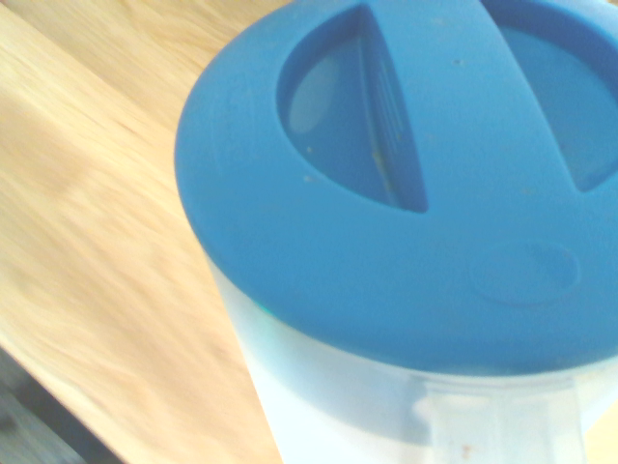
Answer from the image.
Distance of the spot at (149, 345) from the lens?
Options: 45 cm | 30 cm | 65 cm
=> 45 cm
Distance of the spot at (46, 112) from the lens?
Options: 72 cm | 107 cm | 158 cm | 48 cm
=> 48 cm
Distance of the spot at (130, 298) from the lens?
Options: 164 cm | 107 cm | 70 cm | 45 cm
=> 45 cm
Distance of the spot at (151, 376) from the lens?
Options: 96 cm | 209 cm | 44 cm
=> 44 cm
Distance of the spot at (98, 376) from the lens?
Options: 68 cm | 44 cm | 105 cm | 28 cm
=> 44 cm
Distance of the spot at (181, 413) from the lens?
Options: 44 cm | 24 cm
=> 44 cm
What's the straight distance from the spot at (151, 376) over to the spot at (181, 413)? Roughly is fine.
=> 4 cm
